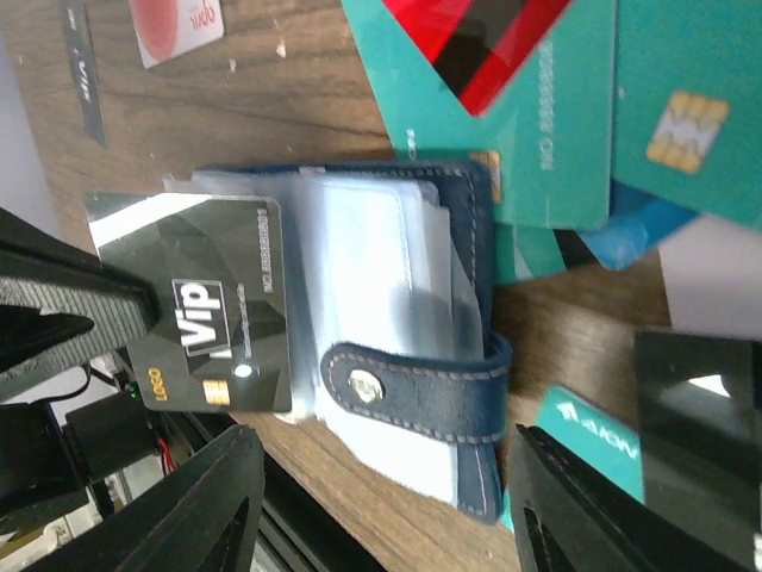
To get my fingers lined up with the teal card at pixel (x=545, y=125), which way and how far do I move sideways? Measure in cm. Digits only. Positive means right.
3.1
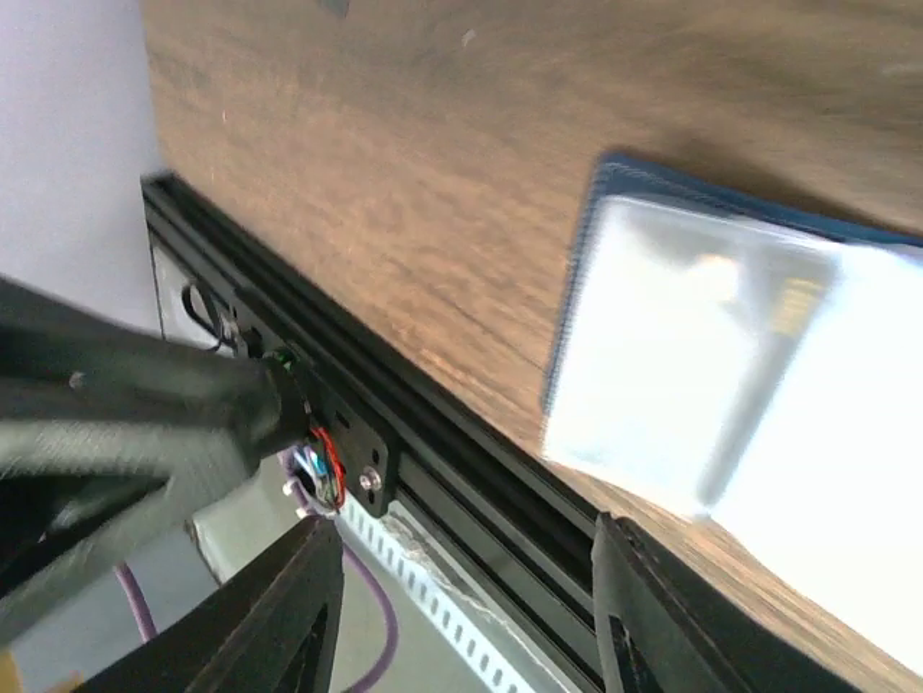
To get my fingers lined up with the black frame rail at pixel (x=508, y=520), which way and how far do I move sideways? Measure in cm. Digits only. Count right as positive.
2.1
